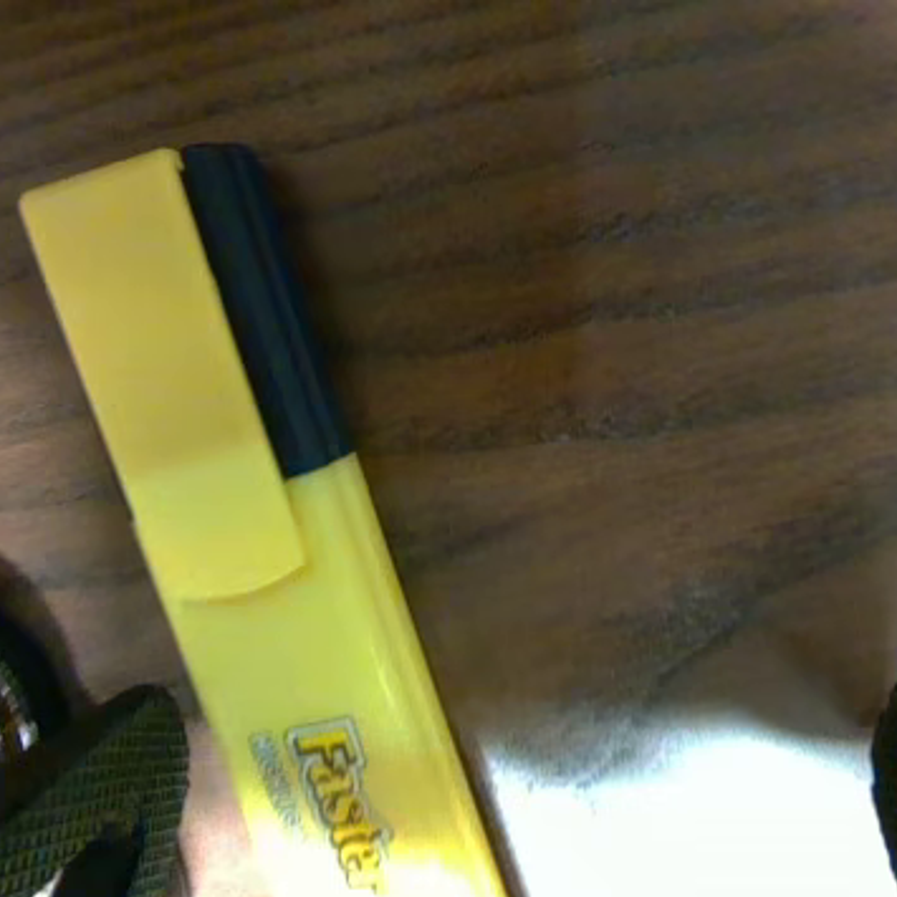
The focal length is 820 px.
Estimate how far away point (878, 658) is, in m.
0.10
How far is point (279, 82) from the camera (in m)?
0.09
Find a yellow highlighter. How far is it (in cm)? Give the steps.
Pixel: (173, 291)
Endpoints: (158, 586), (373, 513)
Size in pixels = √((373 − 158)² + (586 − 513)²) = 227 px
Actual size ≈ 2.4 cm
Distance = focal length × actual size ÷ size in pixels = 820 × 2.4 ÷ 227 = 8.7 cm
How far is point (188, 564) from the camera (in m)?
0.09
